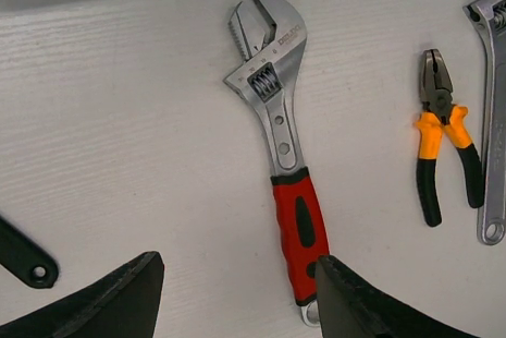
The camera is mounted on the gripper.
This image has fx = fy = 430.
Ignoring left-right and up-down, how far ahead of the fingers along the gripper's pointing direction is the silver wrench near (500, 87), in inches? 8.6in
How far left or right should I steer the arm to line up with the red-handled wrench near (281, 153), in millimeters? right by 24mm
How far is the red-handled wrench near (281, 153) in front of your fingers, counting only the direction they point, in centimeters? 15.0cm
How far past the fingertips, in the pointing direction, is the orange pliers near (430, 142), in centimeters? 17.6cm
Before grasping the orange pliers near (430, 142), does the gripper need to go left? nope
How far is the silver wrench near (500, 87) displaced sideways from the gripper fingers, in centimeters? right by 20.6cm
